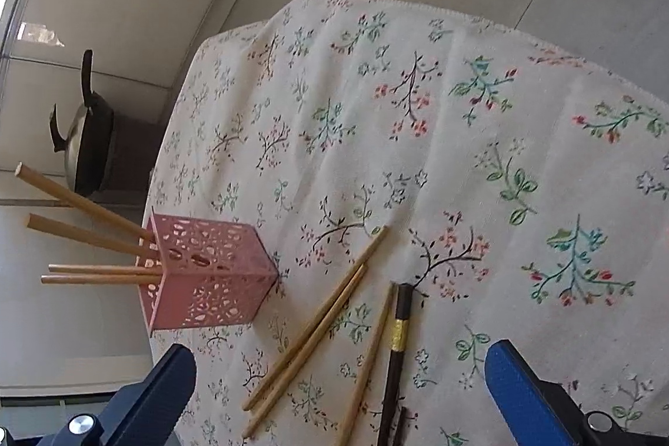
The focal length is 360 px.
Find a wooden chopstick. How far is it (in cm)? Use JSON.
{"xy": [352, 409], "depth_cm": 23.8}
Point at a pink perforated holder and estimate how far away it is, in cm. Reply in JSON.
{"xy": [217, 273], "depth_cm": 26.1}
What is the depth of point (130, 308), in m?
0.81
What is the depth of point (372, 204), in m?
0.24
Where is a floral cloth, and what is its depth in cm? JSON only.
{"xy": [558, 212], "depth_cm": 15.6}
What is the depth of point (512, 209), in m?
0.17
